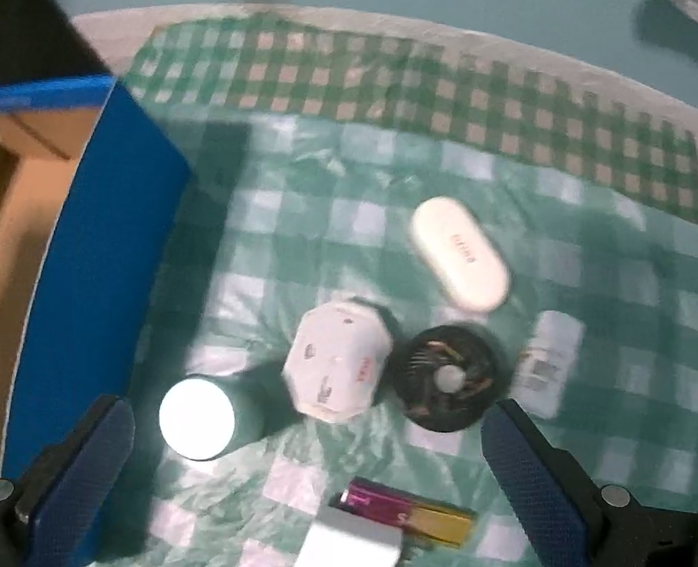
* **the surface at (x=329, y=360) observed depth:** 23.2 cm.
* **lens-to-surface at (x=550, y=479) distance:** 7.7 cm.
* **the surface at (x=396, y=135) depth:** 28.3 cm.
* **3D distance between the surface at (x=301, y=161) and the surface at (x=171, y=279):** 11.8 cm.
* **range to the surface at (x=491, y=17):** 59.2 cm.
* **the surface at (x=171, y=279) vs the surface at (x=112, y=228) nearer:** The surface at (x=112, y=228).
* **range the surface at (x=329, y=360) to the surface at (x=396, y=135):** 15.7 cm.
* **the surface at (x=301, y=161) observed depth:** 28.3 cm.
